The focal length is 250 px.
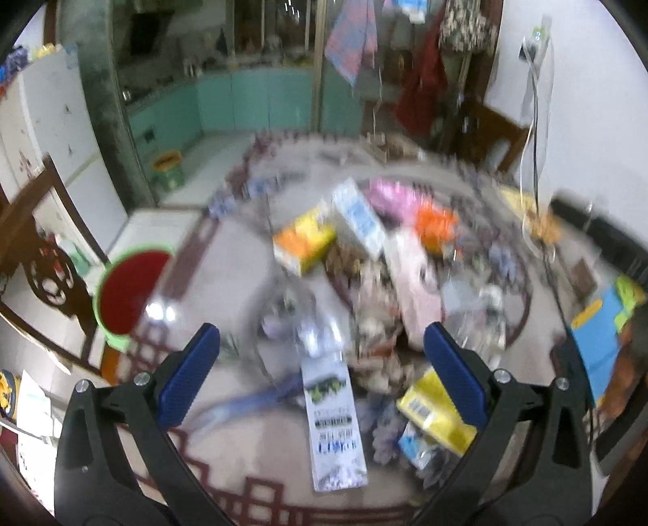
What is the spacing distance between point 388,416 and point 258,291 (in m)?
0.236

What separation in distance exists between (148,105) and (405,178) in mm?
2060

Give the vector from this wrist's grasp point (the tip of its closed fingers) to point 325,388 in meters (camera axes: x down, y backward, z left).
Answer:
(0.101, -0.096, -0.003)

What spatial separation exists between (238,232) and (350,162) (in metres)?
0.345

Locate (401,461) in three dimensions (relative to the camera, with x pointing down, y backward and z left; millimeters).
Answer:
(230, -193, -87)

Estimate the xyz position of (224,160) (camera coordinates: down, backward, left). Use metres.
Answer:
(-0.851, -2.029, 0.886)

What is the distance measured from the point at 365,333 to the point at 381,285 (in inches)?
2.53

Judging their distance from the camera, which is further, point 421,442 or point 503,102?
point 503,102

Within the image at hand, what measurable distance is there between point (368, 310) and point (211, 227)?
309 millimetres

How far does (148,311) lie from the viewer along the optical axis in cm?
29.5

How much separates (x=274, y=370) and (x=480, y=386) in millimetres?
248

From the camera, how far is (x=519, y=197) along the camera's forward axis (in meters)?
0.579

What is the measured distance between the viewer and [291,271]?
0.363 metres

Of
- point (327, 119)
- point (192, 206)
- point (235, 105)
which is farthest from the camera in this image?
point (235, 105)

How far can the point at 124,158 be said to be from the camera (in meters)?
1.231

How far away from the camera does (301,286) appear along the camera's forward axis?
0.347 m

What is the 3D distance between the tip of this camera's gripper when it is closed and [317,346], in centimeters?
17.8

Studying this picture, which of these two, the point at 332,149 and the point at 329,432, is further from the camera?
the point at 332,149

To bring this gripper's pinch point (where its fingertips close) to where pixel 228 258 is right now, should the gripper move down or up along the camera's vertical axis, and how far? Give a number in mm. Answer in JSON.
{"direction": "up", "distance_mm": 28}

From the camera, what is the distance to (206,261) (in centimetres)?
36.4

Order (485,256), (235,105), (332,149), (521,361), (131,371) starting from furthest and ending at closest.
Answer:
(235,105), (332,149), (485,256), (521,361), (131,371)

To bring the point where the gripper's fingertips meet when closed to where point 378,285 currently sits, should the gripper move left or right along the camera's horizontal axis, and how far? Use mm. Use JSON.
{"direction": "right", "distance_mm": 67}

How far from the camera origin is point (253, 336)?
0.293 metres

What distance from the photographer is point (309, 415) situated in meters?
0.207

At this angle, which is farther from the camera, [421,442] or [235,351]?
[235,351]

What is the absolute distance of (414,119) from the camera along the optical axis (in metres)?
0.978

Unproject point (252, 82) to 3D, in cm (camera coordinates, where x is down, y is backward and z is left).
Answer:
(-173.4, -200.8, 70.3)
